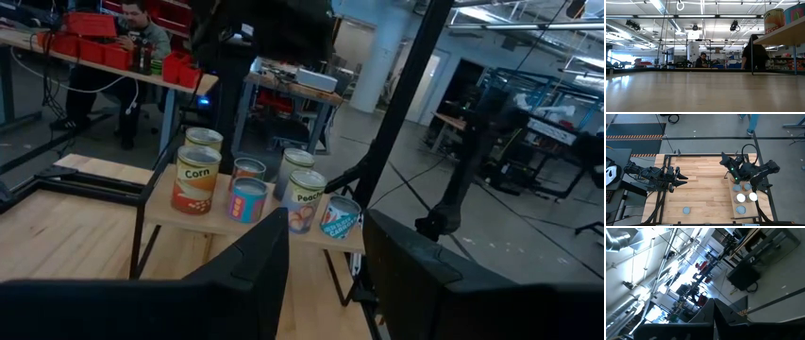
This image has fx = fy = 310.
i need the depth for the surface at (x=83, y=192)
2 ft.

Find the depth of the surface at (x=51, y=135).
8 ft.

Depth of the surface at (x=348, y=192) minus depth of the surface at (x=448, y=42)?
-13 ft.

